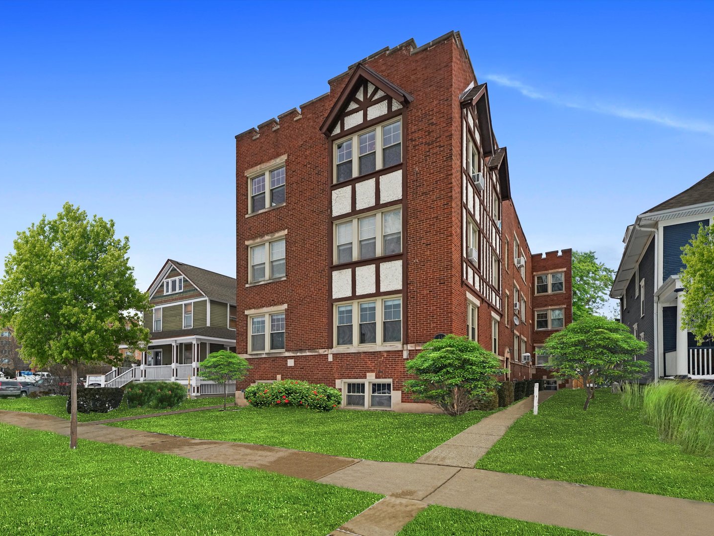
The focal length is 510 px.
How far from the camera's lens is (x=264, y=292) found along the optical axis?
22.3 meters

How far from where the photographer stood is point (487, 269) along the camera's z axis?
22.9 meters

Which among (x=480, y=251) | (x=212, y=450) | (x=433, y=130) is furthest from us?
(x=480, y=251)

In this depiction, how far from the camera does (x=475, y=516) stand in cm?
593

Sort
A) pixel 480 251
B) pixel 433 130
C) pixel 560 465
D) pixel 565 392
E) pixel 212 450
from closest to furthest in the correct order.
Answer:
pixel 560 465 → pixel 212 450 → pixel 433 130 → pixel 480 251 → pixel 565 392

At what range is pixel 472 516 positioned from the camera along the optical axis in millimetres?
5942

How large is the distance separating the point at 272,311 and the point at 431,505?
1618 centimetres

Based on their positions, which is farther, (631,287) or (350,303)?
(631,287)

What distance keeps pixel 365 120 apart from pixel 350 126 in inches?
29.0

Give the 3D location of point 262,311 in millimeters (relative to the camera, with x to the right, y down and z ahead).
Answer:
(-4150, 1892, 22283)

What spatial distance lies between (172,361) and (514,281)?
23587 millimetres

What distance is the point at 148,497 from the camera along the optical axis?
689 centimetres

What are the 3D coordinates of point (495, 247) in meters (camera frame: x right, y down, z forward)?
(6.93, -1.04, 25.35)

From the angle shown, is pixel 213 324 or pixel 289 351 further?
pixel 213 324

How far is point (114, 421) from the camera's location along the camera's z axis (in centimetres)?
1644

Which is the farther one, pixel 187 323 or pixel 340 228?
pixel 187 323

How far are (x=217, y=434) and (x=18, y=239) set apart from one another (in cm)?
1474

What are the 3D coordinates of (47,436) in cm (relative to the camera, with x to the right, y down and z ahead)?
(-786, 429, 1306)

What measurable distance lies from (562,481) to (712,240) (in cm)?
924

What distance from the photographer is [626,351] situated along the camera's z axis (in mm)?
16204

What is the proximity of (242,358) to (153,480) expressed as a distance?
46.0 feet

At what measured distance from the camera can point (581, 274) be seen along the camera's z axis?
170 ft

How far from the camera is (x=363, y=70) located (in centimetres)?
1906
